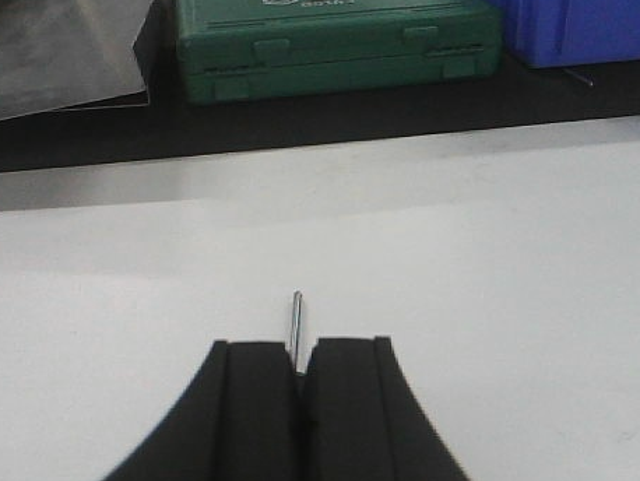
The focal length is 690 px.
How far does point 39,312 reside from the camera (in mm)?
482

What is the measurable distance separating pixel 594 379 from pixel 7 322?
38.1 centimetres

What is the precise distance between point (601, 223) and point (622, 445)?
0.797ft

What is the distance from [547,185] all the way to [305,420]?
0.577 m

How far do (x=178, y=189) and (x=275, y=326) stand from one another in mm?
233

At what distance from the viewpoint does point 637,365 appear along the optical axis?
1.380 feet

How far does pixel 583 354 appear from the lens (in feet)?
1.412

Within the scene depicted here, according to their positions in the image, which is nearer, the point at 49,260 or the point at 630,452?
the point at 630,452

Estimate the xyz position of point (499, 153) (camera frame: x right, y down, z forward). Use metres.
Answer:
(0.178, -0.087, 0.687)

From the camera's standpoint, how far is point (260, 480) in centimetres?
8.2

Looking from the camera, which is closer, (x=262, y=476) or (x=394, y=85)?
(x=262, y=476)

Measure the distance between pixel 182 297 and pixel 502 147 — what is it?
1.232 ft

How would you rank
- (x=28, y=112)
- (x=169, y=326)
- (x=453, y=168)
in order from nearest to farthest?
1. (x=169, y=326)
2. (x=28, y=112)
3. (x=453, y=168)

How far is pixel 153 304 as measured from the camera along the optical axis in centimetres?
48.6

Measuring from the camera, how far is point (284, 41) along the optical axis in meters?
0.700

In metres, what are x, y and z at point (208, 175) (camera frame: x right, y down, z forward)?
(-0.108, -0.063, 0.667)

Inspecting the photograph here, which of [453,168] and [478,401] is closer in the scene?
[478,401]

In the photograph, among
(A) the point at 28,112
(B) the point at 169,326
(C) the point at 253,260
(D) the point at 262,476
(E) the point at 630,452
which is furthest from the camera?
(A) the point at 28,112

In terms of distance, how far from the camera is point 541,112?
75.0cm

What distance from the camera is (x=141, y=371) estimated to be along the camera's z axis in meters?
0.427

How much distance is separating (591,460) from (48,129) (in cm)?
58.7

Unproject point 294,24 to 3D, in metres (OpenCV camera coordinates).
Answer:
(-0.027, -0.225, 0.709)

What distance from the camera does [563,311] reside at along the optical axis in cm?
46.8
